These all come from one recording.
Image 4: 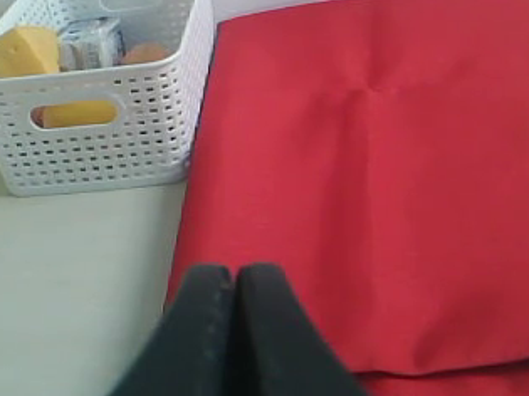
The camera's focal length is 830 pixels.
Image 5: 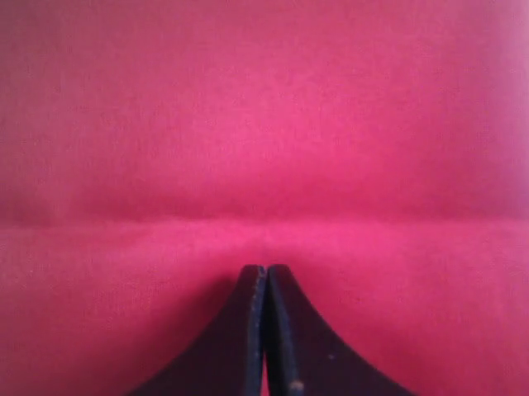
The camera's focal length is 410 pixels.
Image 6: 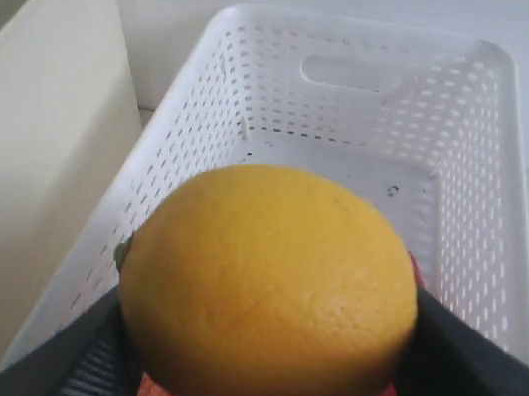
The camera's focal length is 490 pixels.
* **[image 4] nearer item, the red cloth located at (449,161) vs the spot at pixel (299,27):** The red cloth located at (449,161)
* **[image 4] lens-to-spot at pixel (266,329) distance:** 3.8 inches
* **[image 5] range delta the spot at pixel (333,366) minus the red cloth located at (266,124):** -2.4 inches
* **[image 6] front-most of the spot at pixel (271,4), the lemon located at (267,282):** The lemon located at (267,282)
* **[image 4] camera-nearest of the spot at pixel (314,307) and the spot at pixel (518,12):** The spot at pixel (314,307)
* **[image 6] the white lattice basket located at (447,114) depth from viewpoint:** 10.4 inches
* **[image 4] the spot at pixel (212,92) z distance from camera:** 22.8 inches
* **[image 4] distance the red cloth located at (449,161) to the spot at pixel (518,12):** 7.3 inches
